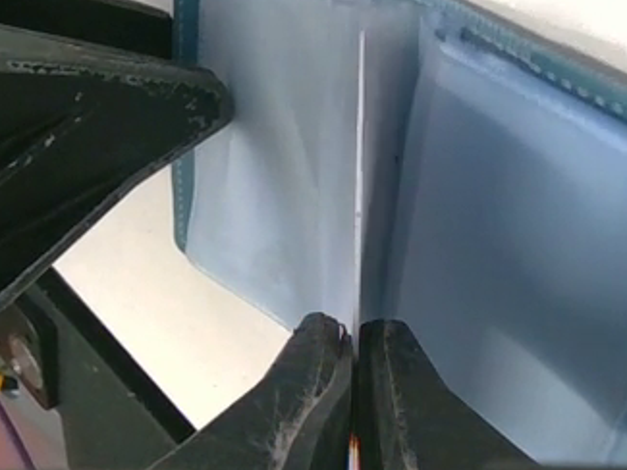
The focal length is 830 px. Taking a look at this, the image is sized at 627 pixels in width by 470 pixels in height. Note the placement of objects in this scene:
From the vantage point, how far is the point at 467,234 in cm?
15.5

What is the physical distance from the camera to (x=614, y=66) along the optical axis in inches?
5.03

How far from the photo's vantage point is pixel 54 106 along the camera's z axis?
170 millimetres

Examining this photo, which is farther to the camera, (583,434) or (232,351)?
(232,351)

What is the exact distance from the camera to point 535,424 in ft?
0.531

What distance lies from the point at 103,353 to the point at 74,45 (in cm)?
21.9

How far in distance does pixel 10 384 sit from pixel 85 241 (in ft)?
0.675

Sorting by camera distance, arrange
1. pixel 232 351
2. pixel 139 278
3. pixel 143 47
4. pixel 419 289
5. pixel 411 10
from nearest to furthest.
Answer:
1. pixel 411 10
2. pixel 419 289
3. pixel 143 47
4. pixel 232 351
5. pixel 139 278

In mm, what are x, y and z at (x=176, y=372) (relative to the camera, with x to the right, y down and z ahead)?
(-49, 50, 309)

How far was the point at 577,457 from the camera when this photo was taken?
6.14 inches

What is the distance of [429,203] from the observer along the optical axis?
0.521 feet

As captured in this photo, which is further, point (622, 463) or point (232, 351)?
point (232, 351)

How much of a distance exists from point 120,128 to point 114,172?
0.44 inches

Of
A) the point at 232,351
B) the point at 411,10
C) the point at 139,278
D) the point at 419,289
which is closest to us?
the point at 411,10

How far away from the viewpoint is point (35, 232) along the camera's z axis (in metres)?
0.183

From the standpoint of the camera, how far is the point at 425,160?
0.511ft

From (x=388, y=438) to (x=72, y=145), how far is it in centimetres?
11.1

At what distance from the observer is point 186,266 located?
0.268 meters

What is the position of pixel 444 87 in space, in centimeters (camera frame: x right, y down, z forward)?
(2.3, -2.6, 14.6)

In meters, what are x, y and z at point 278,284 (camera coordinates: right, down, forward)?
(-0.008, 0.013, 0.216)

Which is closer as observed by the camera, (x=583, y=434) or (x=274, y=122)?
(x=583, y=434)

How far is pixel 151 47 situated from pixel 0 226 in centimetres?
6.0

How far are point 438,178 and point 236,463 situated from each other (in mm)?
86
